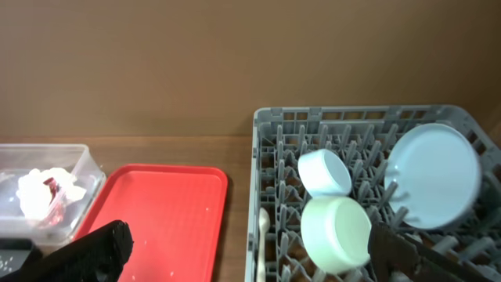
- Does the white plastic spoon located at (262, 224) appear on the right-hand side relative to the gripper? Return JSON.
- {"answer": true}
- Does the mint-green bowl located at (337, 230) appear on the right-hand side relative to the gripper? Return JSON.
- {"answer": true}
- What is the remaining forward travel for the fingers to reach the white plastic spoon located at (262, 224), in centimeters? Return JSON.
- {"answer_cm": 30.1}
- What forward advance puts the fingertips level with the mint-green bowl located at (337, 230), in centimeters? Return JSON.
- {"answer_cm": 19.0}
